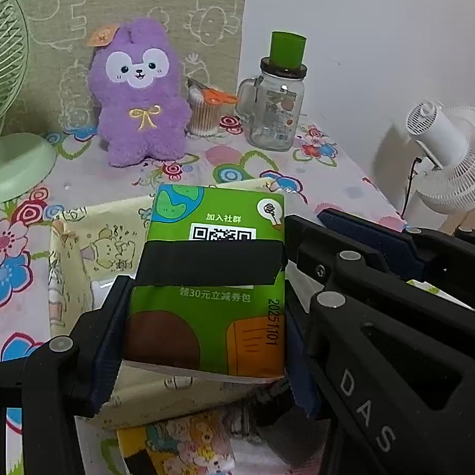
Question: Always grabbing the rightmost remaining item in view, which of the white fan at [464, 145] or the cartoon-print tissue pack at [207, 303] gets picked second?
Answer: the cartoon-print tissue pack

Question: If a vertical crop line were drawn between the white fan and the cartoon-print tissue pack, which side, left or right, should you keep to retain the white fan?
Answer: right

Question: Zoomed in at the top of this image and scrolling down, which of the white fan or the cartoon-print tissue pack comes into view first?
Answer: the white fan

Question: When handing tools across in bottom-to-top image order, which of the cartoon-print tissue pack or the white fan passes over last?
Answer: the white fan

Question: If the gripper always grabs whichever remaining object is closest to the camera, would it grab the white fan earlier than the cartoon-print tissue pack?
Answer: no

